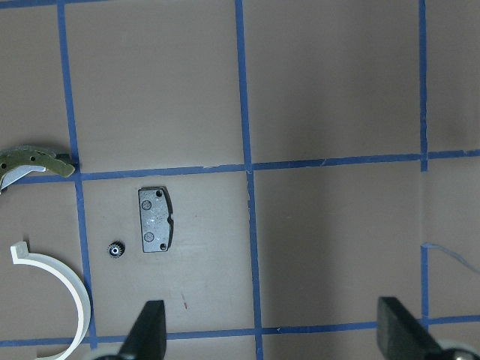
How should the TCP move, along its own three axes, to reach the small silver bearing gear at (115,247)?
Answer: left 7.5 inches, then down 2.8 inches, then forward 12.6 inches
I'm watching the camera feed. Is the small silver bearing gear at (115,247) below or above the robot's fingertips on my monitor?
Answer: above
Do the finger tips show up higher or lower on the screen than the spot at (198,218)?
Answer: lower
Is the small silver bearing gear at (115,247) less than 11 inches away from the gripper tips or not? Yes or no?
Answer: no
